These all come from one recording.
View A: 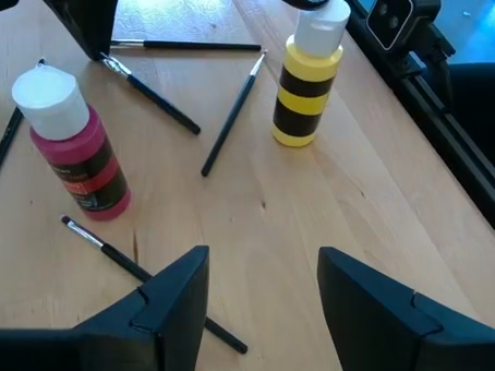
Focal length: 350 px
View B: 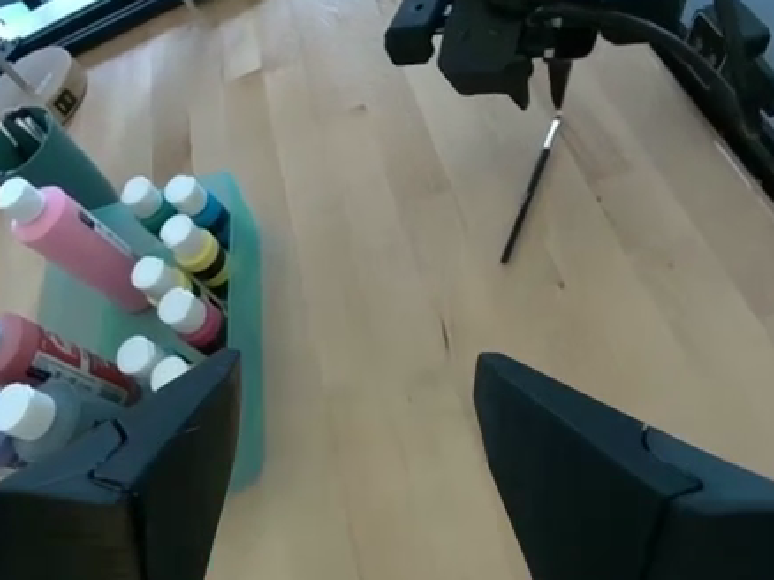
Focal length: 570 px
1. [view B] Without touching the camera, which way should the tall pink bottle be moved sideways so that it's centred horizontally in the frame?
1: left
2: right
2
